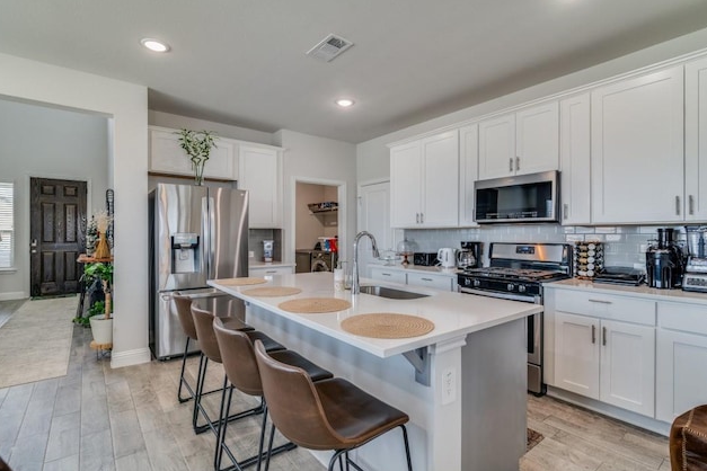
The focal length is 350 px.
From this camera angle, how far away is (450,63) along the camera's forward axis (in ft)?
9.92

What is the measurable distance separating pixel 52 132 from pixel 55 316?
374cm

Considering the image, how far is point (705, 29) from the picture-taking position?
2.54 m

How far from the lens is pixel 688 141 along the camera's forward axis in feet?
7.68

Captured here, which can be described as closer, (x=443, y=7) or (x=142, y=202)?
(x=443, y=7)

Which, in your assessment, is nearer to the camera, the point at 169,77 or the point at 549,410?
the point at 549,410

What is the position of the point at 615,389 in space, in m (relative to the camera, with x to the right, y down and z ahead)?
(1.77, 1.04, 2.39)

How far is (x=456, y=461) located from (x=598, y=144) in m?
2.57

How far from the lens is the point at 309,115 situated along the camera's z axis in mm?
4359

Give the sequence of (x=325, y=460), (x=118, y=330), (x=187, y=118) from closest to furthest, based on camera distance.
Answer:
(x=325, y=460), (x=118, y=330), (x=187, y=118)

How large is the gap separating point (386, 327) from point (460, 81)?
286 cm

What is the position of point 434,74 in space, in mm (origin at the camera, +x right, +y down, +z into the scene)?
(742, -1468, 3243)

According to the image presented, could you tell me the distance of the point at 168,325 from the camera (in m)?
3.56

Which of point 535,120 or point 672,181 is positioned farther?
point 535,120

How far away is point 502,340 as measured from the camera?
168cm

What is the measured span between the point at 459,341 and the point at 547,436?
56.4 inches

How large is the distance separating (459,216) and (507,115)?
3.57 feet

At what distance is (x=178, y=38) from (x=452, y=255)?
3270 mm

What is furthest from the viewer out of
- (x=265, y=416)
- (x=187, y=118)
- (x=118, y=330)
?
(x=187, y=118)

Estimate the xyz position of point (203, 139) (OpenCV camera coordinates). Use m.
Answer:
(-1.74, -1.12, 4.13)

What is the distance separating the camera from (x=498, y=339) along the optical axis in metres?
1.66

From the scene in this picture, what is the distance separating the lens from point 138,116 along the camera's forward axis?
3510mm

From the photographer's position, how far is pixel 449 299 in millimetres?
1975
